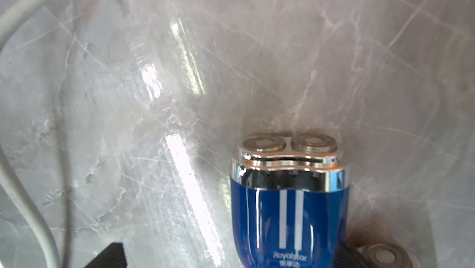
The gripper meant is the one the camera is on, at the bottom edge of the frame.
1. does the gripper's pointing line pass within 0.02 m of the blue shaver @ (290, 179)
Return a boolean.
False
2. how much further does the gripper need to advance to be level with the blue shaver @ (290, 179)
1.9 cm
